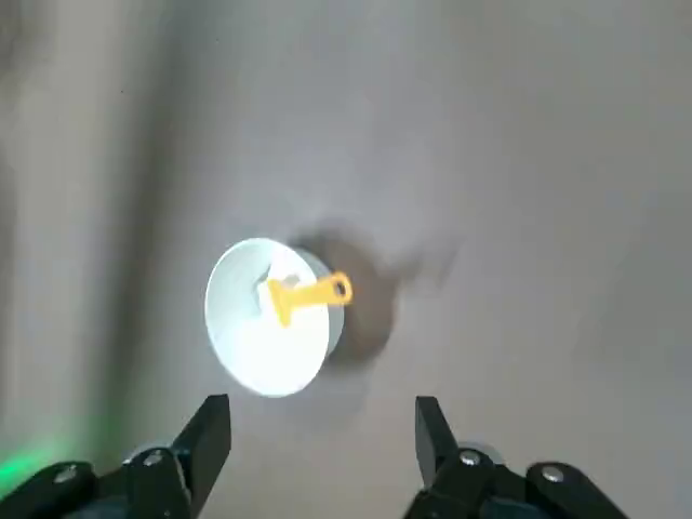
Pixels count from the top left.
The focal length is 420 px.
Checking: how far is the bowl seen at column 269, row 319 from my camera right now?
14 in
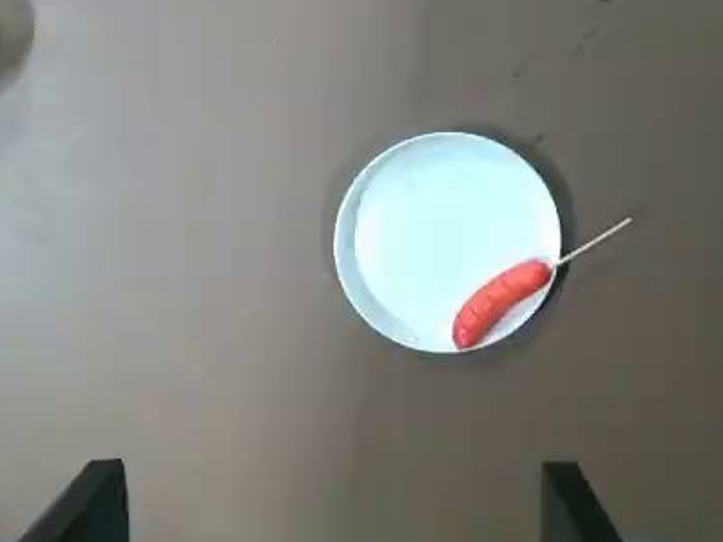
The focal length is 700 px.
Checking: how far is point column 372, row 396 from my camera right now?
25 in
